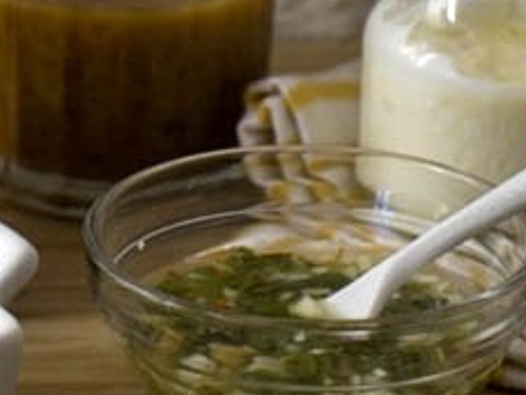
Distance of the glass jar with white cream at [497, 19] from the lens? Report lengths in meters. I'd say 1.073 meters.
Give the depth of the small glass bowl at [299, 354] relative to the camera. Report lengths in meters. 0.965 meters, roughly.
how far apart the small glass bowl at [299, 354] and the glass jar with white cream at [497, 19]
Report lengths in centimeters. Just about 15.3 centimeters.
